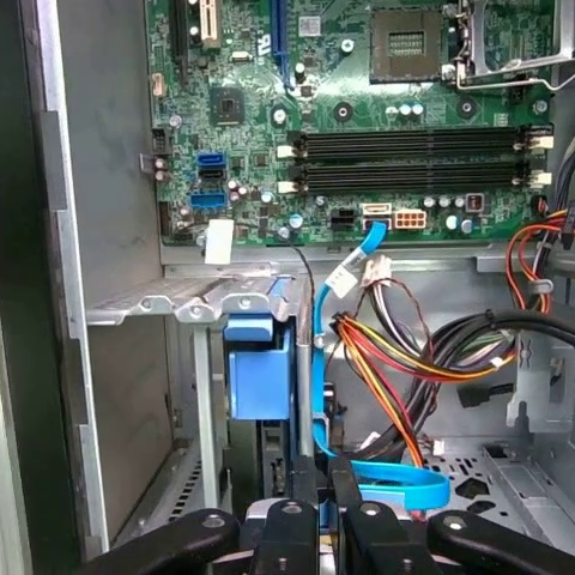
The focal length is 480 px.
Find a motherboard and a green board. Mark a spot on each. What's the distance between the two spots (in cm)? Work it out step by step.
Motherboard: pixel (309, 122), depth ≈ 29.4 cm
Green board: pixel (339, 77), depth ≈ 28.9 cm
Gap in the image plane ≈ 3.2 cm
Depth gap = 29.4 - 28.9 = 0.5 cm
Distance = √(gap in the image plane² + depth gap²) = √(3.2² + 0.5²) = 3.2 cm
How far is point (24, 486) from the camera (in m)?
0.168
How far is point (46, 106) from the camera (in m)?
0.153
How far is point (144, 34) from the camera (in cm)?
29.3
